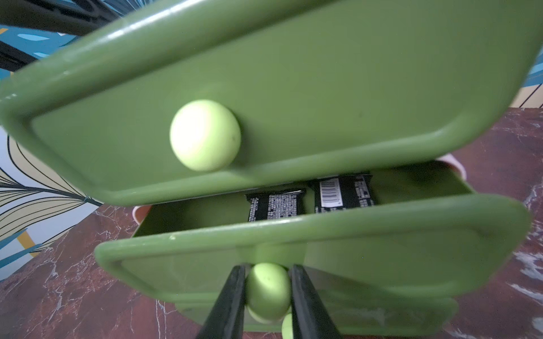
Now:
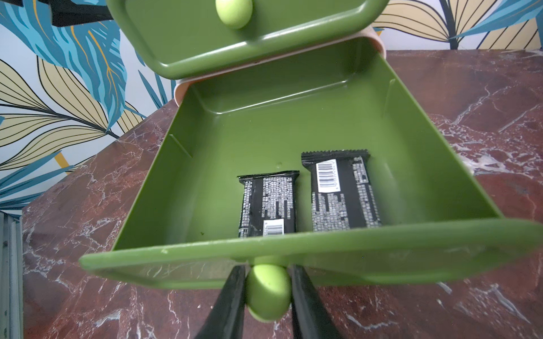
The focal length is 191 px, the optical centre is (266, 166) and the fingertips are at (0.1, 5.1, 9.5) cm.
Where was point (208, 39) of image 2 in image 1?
[172, 170]
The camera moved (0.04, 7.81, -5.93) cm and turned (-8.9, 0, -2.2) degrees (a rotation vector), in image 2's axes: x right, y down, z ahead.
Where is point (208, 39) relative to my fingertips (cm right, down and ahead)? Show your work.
Match in image 1: (172, 170)
Lens distortion: small, but non-square pixels can throw off triangulation
Estimated depth ≈ 15.1 cm
Right of the camera ≈ -4.6 cm
Down from the camera ≈ -9.4 cm
From the fingertips = (right, down, depth) − fingertips = (-4.6, -9.4, 15.1) − (0.1, 5.1, 9.5) = (-4.7, -14.5, 5.6) cm
Is that point where the fingertips would close? no
